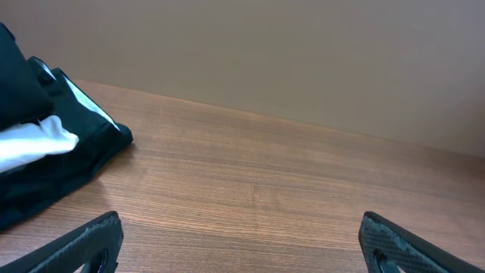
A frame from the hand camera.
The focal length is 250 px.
The distance between the lens and the fabric seen at column 31, row 141 is 24.3 centimetres.
Relative to the gripper, the fabric seen at column 31, row 141 is on the left.
